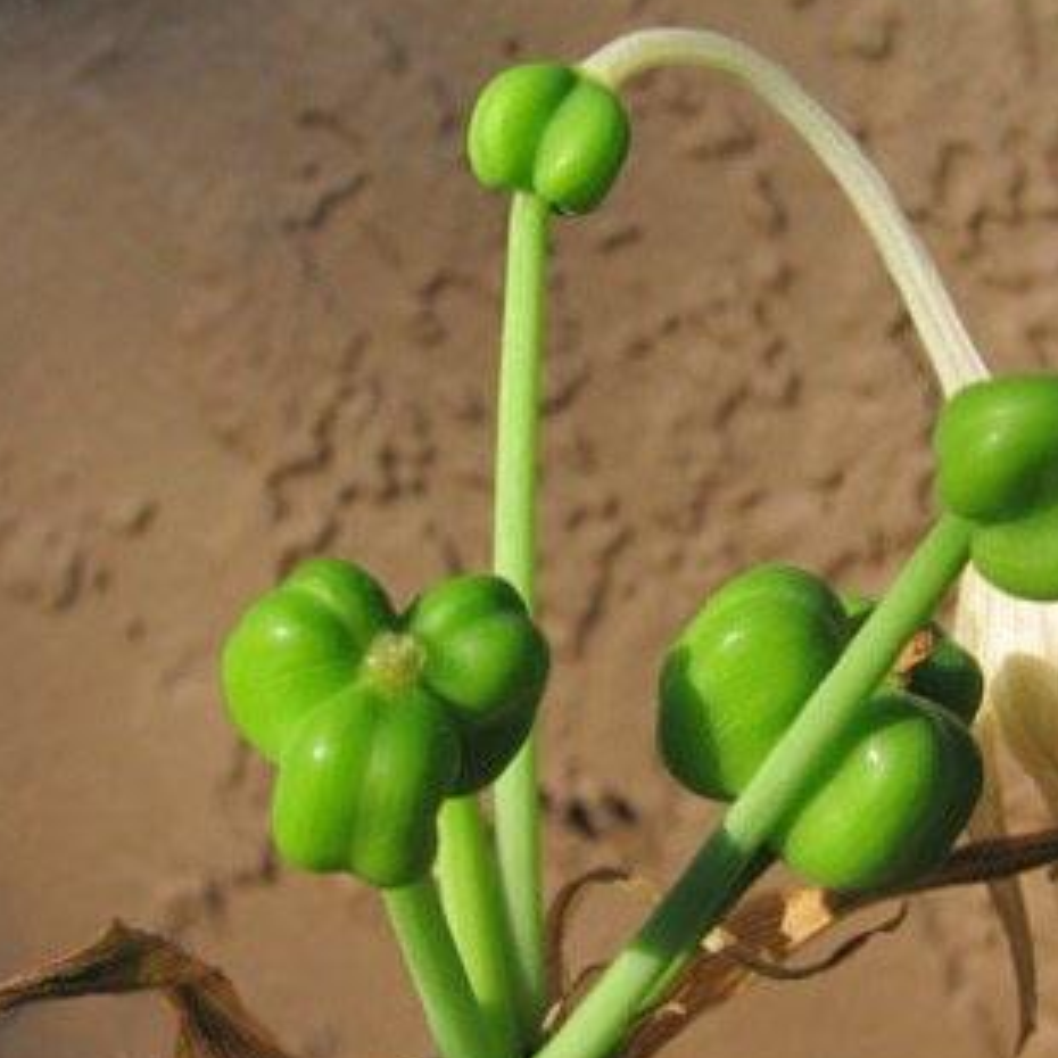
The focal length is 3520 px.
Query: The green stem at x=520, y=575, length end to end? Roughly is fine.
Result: 0.04 m
